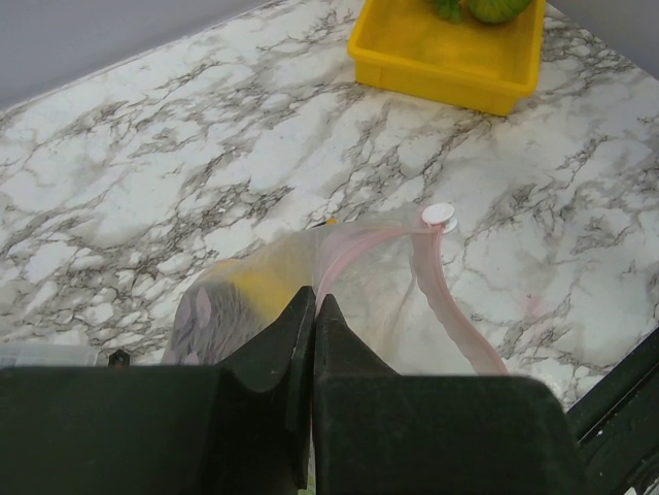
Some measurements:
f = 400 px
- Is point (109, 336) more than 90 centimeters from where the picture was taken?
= no
